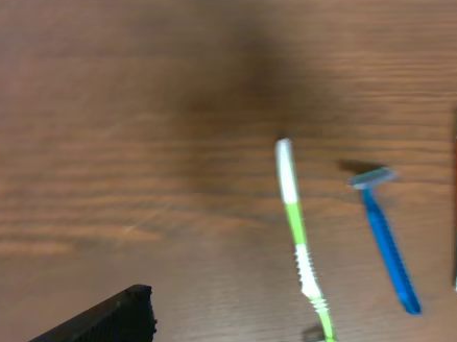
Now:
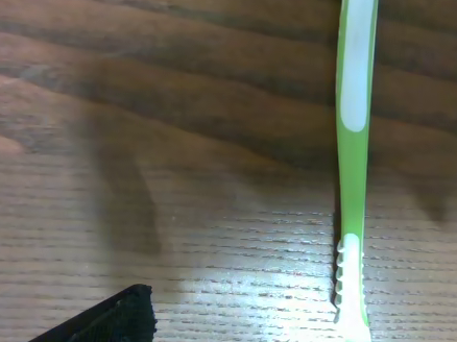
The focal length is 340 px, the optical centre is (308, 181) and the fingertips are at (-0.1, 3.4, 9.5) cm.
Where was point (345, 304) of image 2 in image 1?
[303, 278]
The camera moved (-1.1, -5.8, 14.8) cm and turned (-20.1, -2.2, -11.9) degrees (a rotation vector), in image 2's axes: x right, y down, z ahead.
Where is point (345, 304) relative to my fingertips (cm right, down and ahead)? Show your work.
Match in image 1: (303, 278)
Lens distortion: small
With the camera's turn undone = (303, 278) rotated by (20.1, 2.2, 11.9) degrees = (309, 155)
Disparity in y = 155 - 304 = -149 px
Pixels from centre = 155 - 181 = -26 px
Depth = (focal length * move down - pixels from centre * move ahead) / disparity = (340 * (-5.8) - (-26) * 14.8) / (-149) = (-1972 - (-384.8)) / (-149) = -1587.2 / (-149) = 10.7 cm
Right of the camera = (x - centre x) * depth / focal length = (345 - 308) * 10.7 / 340 = 1.2 cm
Down from the camera = (y - centre y) * depth / focal length = (304 - 181) * 10.7 / 340 = 3.9 cm
From the fingertips = (right, down, depth) - fingertips = (1.2, 3.9, 10.7) - (-0.1, 3.4, 9.5) = (1.3, 0.5, 1.2) cm
Between the fingers? maybe
